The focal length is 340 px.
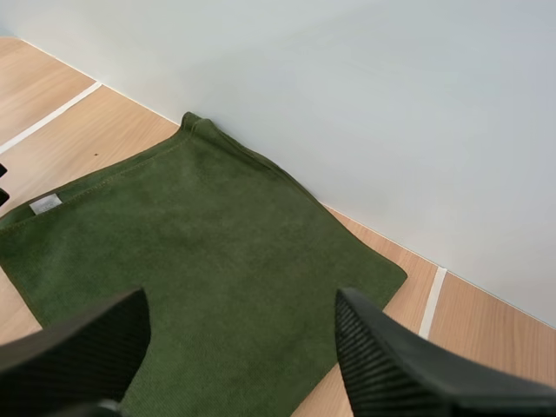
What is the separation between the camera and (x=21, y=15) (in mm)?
526

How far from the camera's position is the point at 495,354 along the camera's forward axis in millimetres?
415

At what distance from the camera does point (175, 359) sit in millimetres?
356

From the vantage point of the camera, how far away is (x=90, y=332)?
0.083 metres

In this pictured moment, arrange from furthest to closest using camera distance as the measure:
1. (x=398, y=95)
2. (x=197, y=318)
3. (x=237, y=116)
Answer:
(x=237, y=116) > (x=197, y=318) > (x=398, y=95)

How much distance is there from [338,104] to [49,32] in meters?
0.486

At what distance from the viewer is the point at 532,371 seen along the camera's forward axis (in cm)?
41.0

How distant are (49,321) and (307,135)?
1.158 feet

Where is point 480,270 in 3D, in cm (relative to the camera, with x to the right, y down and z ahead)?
(25.9, 7.7, 43.4)

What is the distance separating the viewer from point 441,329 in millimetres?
421

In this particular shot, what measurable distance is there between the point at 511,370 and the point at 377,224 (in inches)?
9.36

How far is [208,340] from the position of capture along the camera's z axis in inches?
14.61

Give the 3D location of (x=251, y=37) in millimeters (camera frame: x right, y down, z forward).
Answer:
(-31, -180, 348)

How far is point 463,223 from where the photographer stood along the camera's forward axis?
391 mm

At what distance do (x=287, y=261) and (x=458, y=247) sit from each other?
21.8 cm

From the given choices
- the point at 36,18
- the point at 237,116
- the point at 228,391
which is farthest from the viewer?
the point at 36,18

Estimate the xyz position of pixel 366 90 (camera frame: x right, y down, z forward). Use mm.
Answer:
(83, -118, 328)

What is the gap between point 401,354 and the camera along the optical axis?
0.069 m

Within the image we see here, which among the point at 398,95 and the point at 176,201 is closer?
the point at 398,95

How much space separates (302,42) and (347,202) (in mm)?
222

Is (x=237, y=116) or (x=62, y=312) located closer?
(x=62, y=312)

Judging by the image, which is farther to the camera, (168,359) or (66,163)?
(66,163)

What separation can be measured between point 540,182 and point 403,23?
192 millimetres
